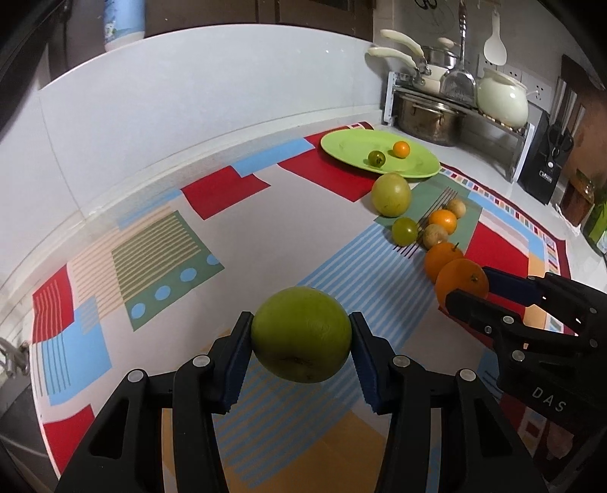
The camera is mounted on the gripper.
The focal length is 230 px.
how wide the green apple is, in cm? Tell me briefly.
Maybe 4.5 centimeters.
depth of the green apple
Answer in cm. Tell me briefly.
Its depth is about 9.1 centimeters.
